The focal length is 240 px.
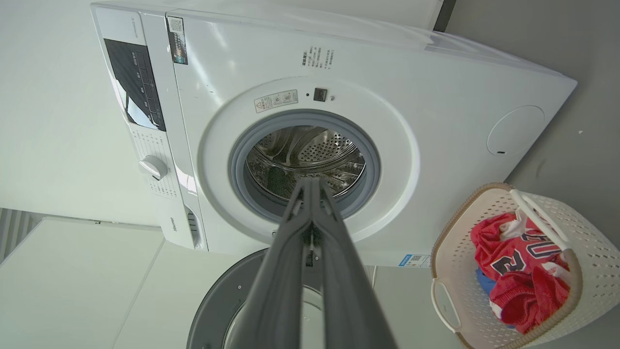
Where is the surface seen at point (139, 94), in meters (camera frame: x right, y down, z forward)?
(-0.298, -0.135, 0.416)

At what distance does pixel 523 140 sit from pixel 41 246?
2.333m

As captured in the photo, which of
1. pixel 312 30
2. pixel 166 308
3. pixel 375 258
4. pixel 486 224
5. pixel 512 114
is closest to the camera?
pixel 312 30

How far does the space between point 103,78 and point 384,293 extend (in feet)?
5.169

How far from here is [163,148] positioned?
0.484m

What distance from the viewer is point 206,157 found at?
0.501 metres

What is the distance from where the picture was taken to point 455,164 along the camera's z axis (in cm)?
50.2

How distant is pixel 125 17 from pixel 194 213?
41.4 cm

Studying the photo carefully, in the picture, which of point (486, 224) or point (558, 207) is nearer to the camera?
point (558, 207)

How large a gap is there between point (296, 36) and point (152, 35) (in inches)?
8.48

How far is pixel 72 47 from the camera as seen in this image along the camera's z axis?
88.9 centimetres

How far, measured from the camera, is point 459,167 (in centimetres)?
50.7

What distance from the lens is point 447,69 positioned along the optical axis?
383 mm

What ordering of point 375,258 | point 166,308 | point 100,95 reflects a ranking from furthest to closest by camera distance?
1. point 166,308
2. point 100,95
3. point 375,258

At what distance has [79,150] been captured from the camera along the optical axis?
3.952 feet

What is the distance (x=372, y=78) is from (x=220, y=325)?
63.0 centimetres

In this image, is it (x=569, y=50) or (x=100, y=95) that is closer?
(x=569, y=50)

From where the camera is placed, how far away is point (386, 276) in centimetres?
115.6

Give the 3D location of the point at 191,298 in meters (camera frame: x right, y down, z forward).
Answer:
(-0.623, 0.678, 1.254)

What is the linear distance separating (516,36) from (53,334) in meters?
2.120

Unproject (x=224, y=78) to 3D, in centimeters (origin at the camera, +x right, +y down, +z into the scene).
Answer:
(-13.7, -15.0, 38.8)

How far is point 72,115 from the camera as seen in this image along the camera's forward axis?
3.536 ft

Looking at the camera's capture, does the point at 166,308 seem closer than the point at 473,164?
No
